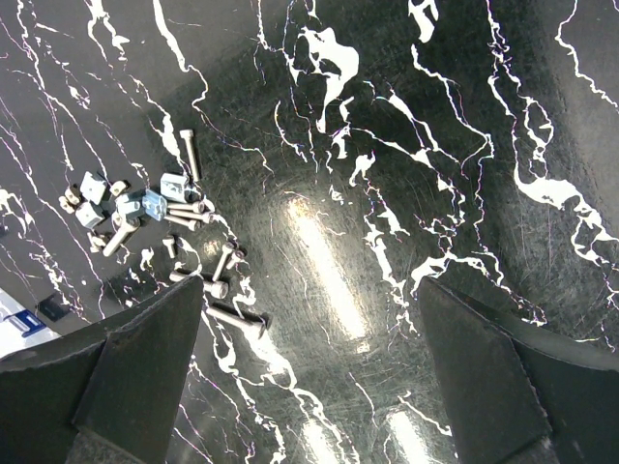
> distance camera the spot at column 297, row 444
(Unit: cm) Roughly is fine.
32
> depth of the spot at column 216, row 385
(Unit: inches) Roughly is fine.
13
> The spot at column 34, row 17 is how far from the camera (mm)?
265
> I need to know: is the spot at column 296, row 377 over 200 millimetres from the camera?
yes
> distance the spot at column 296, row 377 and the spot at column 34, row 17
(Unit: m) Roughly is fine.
0.32
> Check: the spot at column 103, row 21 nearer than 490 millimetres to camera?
yes
